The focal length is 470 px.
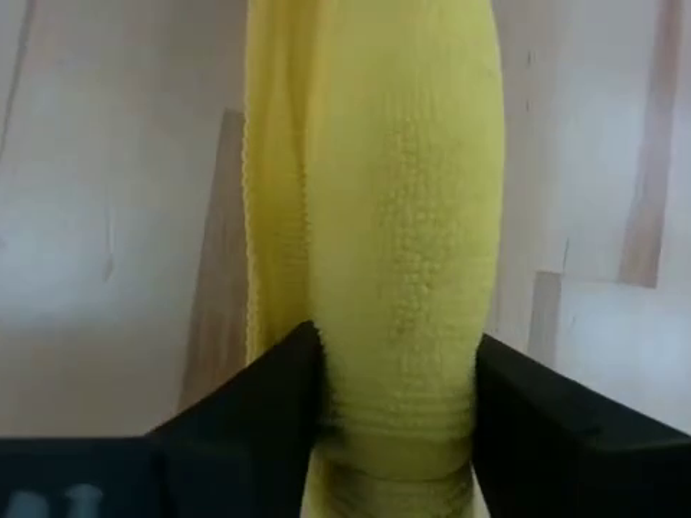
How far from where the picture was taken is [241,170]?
10.6 cm

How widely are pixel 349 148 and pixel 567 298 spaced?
85 millimetres

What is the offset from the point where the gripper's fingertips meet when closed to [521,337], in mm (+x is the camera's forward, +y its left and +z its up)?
(18, -40, -1)

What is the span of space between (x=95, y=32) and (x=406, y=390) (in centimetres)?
9.6

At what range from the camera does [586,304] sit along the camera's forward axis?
0.134 m

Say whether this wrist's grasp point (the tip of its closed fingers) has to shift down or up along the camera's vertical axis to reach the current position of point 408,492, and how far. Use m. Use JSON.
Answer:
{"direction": "down", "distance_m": 0.021}

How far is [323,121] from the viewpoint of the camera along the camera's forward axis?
8.8cm

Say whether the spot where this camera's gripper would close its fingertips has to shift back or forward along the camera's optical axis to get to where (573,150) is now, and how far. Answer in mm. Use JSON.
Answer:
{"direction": "forward", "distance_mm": 22}

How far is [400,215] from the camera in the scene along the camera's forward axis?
0.262ft

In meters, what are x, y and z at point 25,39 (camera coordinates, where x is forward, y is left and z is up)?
(0.093, 0.065, 0.045)

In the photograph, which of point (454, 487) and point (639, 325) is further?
point (639, 325)

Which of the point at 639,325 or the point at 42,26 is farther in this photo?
the point at 639,325

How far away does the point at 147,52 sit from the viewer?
0.327 ft

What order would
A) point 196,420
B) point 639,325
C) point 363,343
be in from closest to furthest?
point 196,420
point 363,343
point 639,325

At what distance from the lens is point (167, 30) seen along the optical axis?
101mm

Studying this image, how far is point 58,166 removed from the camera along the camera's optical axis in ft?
0.312

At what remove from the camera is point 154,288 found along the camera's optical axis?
10.0 centimetres

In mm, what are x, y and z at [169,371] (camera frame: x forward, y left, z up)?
(101, 39, -25)

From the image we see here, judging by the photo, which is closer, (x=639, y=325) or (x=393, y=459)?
(x=393, y=459)

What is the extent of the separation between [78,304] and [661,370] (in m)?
0.161

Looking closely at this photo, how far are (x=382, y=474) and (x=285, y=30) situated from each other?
90 mm

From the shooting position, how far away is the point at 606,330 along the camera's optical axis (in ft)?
0.447

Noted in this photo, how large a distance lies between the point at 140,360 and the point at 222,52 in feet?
0.232

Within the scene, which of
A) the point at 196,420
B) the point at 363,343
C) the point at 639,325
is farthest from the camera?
the point at 639,325

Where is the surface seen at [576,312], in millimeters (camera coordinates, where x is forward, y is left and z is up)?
(133, -65, -15)

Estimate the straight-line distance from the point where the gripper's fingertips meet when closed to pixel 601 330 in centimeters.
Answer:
7.1
